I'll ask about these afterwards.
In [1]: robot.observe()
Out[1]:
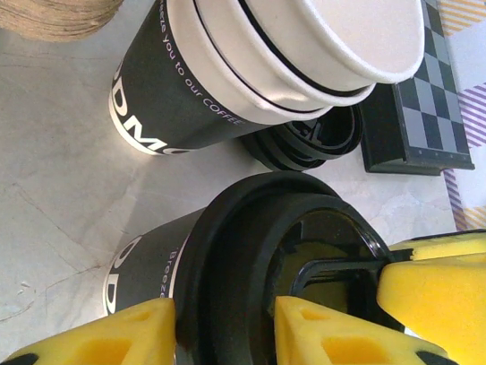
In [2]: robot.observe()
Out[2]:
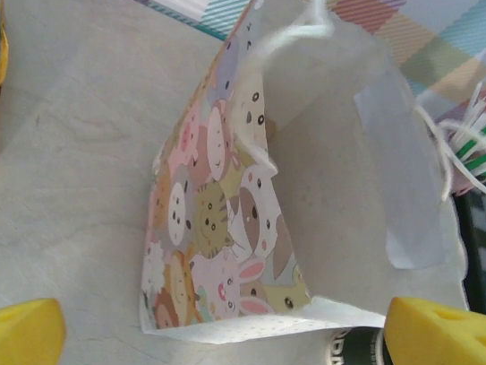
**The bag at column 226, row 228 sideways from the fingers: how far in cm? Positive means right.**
0.3

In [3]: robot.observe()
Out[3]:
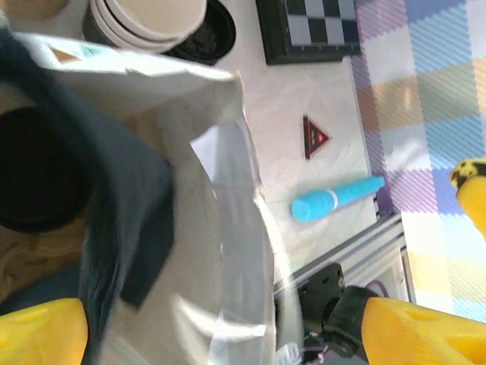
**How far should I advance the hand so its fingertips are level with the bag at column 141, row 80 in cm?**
10.2

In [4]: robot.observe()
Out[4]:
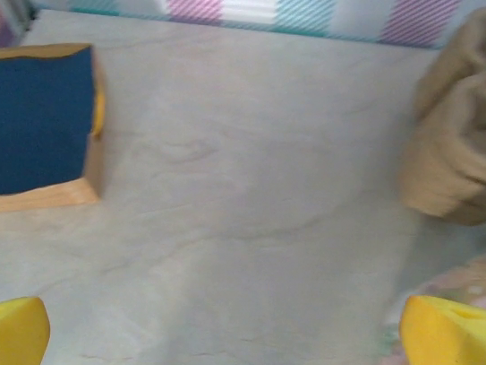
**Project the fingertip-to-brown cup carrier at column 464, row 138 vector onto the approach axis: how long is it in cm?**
21.4

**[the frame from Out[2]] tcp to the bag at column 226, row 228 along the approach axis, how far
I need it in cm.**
10.9

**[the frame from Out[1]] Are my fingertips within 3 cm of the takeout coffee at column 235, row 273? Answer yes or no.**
Yes

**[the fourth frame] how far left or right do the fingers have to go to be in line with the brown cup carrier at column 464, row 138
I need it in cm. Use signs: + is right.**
20.6

